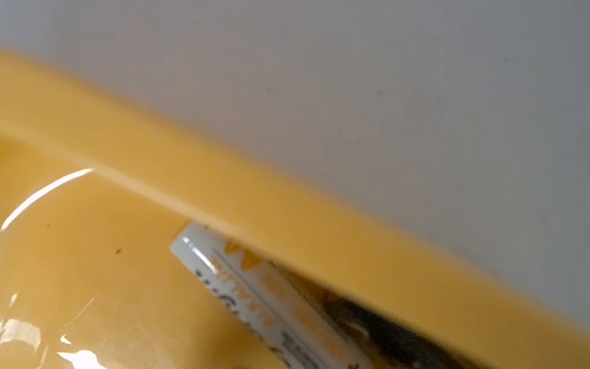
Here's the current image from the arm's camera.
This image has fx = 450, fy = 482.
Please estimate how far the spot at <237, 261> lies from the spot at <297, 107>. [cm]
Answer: 3.2 cm
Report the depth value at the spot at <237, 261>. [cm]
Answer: 8.8 cm
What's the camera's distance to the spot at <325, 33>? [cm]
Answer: 9.2 cm
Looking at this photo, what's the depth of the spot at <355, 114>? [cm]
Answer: 9.5 cm
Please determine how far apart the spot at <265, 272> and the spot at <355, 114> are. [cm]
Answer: 3.5 cm
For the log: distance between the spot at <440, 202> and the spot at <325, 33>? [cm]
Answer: 4.1 cm
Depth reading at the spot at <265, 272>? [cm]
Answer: 8.9 cm
